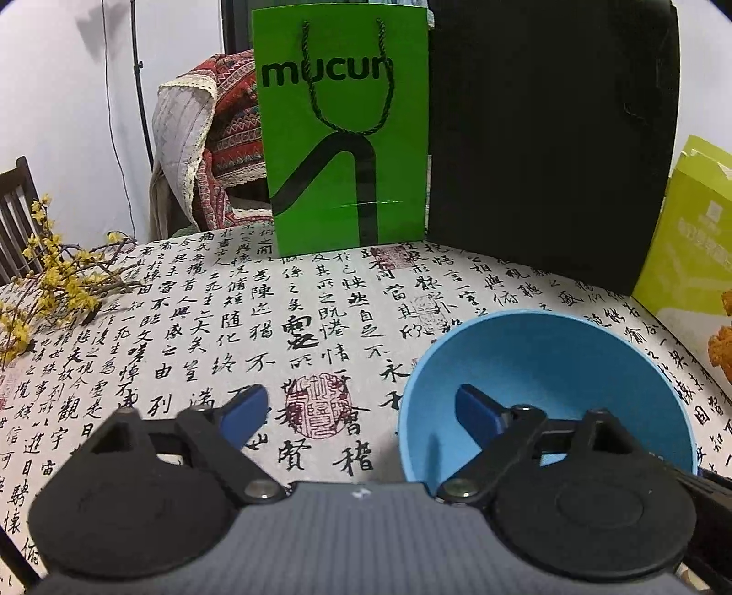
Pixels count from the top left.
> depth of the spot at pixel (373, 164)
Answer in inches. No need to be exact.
Its depth is about 13 inches.
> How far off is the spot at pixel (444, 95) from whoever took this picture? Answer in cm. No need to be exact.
About 29 centimetres.
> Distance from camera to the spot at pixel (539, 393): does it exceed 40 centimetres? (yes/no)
no
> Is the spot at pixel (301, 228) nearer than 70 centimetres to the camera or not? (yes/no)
yes
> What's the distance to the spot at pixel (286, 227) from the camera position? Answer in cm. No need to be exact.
It's about 35 centimetres away.
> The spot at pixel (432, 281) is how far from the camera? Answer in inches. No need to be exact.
Close to 13 inches.
